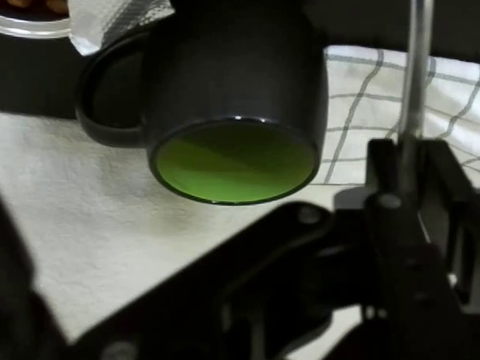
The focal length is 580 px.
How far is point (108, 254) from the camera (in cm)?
40.0
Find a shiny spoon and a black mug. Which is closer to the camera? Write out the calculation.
Shiny spoon: pixel (418, 10), depth ≈ 16.0 cm
Black mug: pixel (237, 57), depth ≈ 28.0 cm
Compare the depths: 16.0 < 28.0
Closer to the camera: shiny spoon
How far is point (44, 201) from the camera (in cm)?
40.5
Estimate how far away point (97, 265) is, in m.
0.394
